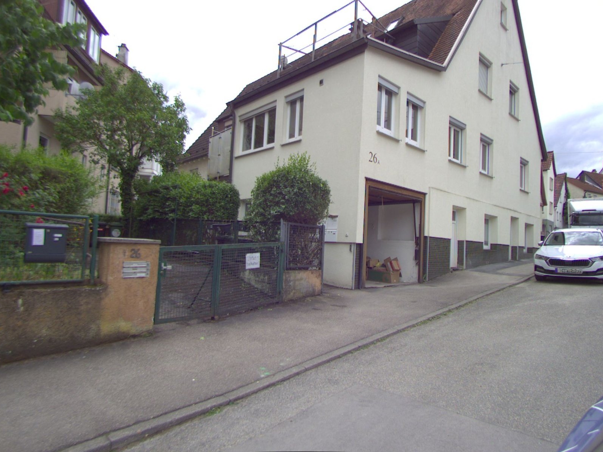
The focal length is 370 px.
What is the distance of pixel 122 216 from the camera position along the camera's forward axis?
1459 cm

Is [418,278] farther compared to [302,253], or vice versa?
[418,278]

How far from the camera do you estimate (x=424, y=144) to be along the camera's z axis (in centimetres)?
1104

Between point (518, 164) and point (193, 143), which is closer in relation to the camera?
point (518, 164)

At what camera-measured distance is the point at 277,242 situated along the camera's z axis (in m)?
6.84

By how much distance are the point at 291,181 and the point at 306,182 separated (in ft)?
0.97

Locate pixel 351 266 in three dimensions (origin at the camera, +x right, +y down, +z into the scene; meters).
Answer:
(1.20, 0.93, 9.01)

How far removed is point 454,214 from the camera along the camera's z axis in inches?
511

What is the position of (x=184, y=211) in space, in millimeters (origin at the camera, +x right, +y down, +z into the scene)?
(-3388, -392, 10825)

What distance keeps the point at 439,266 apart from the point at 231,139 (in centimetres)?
802

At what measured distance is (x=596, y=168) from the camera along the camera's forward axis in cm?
6361

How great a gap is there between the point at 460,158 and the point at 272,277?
8.78 metres

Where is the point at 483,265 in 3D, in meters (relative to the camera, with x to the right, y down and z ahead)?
(6.40, 1.35, 13.14)

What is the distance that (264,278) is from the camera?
7.49 meters

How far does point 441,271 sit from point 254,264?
252 inches

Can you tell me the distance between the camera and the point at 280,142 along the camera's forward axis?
37.0 feet

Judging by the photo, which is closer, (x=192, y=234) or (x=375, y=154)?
(x=375, y=154)

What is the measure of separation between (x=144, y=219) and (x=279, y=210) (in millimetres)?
6889

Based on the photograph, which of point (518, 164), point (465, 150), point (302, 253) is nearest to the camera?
point (302, 253)

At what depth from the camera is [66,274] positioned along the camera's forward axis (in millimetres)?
4674

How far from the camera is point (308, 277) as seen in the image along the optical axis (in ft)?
24.9

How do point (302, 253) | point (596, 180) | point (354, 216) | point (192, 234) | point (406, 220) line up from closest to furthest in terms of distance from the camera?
point (302, 253), point (354, 216), point (192, 234), point (406, 220), point (596, 180)

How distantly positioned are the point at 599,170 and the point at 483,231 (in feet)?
221
